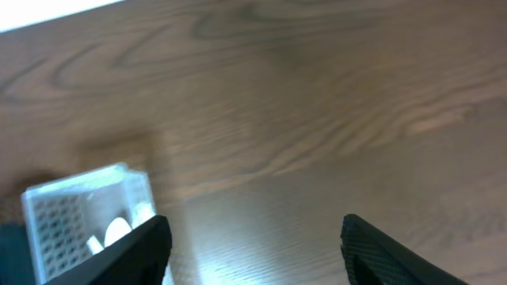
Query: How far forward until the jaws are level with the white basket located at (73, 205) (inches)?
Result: 8.8 inches
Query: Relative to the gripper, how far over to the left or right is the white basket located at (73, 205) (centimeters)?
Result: Left 25.9 centimeters
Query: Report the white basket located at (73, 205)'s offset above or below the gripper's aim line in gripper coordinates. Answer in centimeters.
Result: Down 16.6 centimeters
